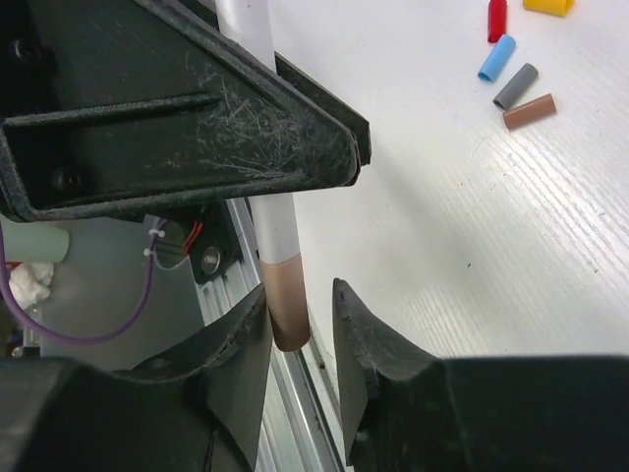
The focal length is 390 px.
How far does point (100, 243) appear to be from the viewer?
0.60 m

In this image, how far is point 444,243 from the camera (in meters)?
0.28

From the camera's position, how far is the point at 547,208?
0.784ft

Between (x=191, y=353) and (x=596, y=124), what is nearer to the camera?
(x=191, y=353)

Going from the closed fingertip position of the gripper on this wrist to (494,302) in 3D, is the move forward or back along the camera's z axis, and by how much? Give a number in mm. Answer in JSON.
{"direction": "forward", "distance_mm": 98}

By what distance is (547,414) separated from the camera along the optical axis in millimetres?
31

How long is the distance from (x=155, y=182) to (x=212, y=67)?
3.3cm

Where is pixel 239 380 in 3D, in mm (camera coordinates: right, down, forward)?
(-16, 29, 81)

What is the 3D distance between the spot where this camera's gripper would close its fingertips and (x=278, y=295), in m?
0.03

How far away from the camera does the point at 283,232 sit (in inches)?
4.34

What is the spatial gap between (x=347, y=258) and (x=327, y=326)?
0.06 m

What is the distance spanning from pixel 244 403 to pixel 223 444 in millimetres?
15

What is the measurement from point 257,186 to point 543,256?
0.21 meters

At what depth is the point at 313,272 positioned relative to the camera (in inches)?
13.50

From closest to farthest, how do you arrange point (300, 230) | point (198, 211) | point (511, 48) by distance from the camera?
point (511, 48), point (300, 230), point (198, 211)

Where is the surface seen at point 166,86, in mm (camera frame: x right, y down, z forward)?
(-36, -36, 92)

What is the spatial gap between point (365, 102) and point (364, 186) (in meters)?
0.08

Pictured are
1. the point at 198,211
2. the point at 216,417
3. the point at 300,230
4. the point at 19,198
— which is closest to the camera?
the point at 216,417

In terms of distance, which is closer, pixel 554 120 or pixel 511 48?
pixel 554 120

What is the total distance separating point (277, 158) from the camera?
0.09 metres

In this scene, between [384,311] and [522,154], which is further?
[384,311]

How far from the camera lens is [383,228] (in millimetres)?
309

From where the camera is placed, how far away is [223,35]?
94 millimetres

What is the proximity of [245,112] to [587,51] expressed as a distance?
0.846 ft

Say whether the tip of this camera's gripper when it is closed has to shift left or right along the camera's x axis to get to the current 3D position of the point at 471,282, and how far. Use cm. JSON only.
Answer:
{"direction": "right", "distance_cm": 10.9}

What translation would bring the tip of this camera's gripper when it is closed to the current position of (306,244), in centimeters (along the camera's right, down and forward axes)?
(-0.4, -1.4, 20.6)

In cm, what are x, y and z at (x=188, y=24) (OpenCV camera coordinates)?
(-2.9, -4.8, 8.6)
